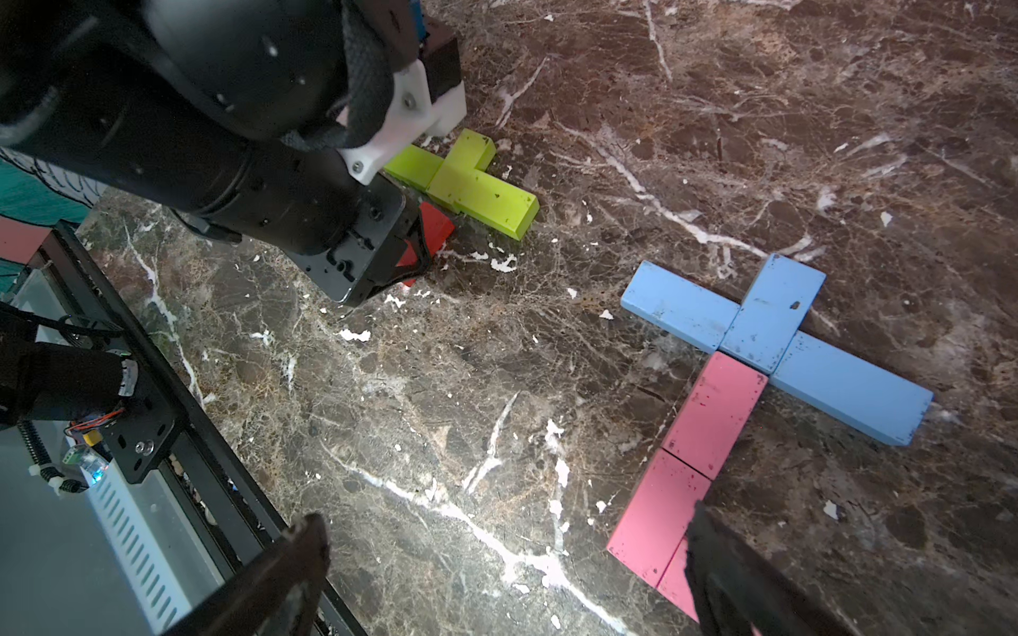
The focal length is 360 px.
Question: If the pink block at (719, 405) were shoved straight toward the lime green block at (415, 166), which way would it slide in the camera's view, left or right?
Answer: left

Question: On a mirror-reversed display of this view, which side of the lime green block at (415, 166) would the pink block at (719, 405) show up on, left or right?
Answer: left

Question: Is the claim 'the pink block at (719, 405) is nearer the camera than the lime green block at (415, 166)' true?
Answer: yes

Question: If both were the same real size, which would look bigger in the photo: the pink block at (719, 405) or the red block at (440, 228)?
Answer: the pink block

